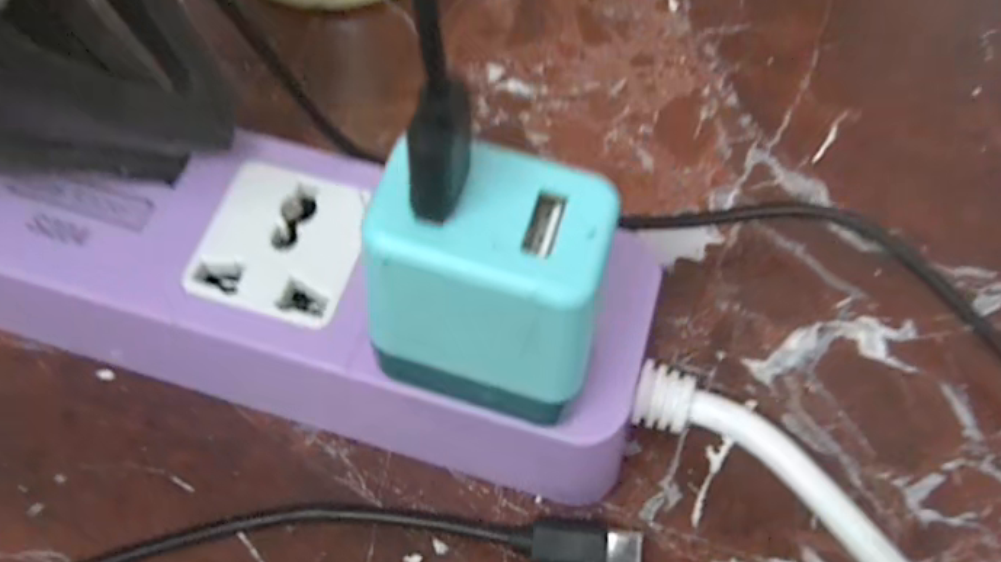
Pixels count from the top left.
**Question:** Sliding the teal cube charger toward the matte lavender power strip? Push it left or right, as the camera sees it?
**Answer:** Left

**Question:** Would the left arm have the shorter reach to the matte lavender power strip, if arms stood at the photo's left and right edges?
**Answer:** Yes

